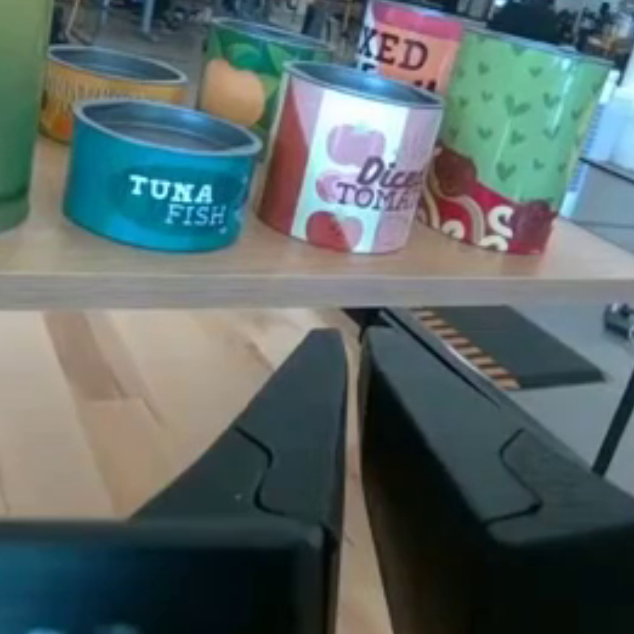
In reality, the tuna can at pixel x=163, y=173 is 2.6in wide.
